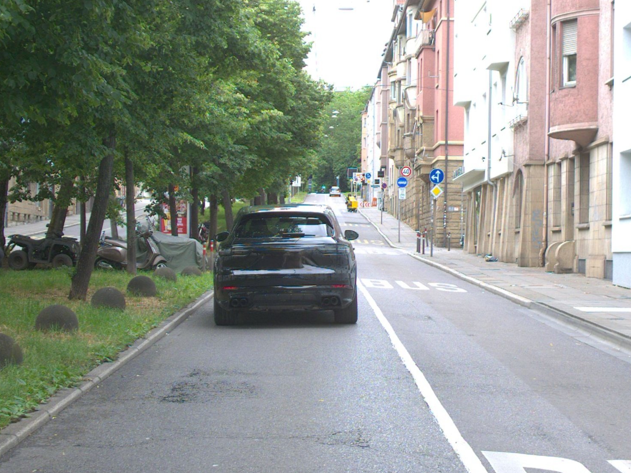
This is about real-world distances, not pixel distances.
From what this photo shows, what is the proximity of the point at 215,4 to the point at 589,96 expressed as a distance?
16.3m

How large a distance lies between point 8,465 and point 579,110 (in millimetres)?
29976

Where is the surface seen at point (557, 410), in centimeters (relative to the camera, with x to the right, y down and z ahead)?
(201, 143, 1212)

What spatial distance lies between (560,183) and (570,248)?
152 inches

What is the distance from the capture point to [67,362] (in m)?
13.2

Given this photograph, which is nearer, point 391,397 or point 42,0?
point 391,397

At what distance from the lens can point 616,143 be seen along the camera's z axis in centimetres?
3528

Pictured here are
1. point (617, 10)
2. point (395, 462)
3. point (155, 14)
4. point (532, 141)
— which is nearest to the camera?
point (395, 462)

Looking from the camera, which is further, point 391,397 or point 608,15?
point 608,15

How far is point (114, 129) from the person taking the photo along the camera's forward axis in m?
22.1

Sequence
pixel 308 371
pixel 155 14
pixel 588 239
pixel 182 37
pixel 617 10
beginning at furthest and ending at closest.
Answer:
pixel 588 239 > pixel 617 10 > pixel 182 37 > pixel 155 14 > pixel 308 371

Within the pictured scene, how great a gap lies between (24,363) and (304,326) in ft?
27.0

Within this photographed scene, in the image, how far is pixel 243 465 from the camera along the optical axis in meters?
9.03

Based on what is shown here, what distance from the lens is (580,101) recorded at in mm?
37225

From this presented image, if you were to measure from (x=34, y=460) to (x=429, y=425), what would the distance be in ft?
10.2

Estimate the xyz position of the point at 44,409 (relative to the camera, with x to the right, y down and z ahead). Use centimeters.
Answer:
(-197, 125, 1067)

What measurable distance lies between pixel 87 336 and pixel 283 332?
3.62 meters

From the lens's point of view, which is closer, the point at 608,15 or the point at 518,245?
the point at 608,15

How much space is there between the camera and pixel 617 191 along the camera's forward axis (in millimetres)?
35433

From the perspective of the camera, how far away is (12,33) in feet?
42.9

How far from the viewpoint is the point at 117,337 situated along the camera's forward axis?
16630 mm

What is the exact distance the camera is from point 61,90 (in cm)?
1475

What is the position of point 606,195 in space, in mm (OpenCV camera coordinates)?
(7346, -1012, 36816)
